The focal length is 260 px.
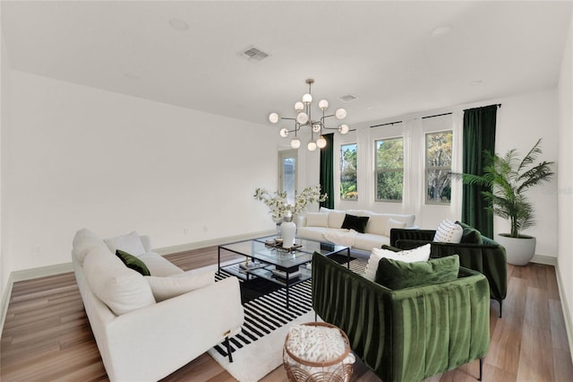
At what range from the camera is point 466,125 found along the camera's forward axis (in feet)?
16.0

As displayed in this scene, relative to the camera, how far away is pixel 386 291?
1.49 meters

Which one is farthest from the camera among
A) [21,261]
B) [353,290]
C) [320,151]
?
[320,151]

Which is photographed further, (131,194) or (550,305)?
(131,194)

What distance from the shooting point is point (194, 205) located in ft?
17.9

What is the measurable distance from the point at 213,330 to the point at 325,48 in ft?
9.40

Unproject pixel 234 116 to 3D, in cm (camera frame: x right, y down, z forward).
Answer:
(-116, -166, 586)

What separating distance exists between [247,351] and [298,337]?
741 mm

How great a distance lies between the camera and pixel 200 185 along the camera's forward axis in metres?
5.56

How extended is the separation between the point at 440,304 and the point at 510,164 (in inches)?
170

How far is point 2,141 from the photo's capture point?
268 cm

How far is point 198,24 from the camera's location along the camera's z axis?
8.10ft

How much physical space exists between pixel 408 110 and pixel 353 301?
4693 millimetres

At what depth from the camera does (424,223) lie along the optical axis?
5.44 meters

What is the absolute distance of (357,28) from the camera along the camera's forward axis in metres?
2.49

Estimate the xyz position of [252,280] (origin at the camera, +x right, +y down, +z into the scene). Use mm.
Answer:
(-461, 1190, 3523)

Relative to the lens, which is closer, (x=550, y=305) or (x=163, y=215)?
(x=550, y=305)

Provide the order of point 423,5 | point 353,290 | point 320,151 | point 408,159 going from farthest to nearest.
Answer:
point 320,151 → point 408,159 → point 423,5 → point 353,290

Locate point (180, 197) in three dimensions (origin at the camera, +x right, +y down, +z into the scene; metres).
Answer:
(-2.11, 0.13, 5.24)

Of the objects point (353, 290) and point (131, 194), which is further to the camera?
point (131, 194)

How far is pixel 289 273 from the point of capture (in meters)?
3.23

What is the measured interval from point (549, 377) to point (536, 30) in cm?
298

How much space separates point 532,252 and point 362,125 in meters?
3.91
